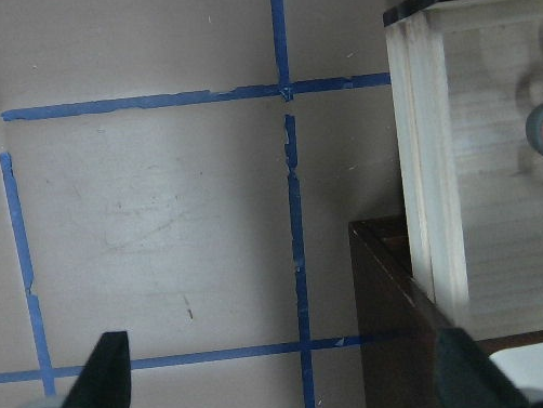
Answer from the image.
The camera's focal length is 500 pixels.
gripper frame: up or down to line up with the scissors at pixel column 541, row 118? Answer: Up
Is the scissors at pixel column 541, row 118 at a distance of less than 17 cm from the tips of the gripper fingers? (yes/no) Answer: No
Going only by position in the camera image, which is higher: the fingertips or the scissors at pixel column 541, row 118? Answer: The scissors at pixel column 541, row 118
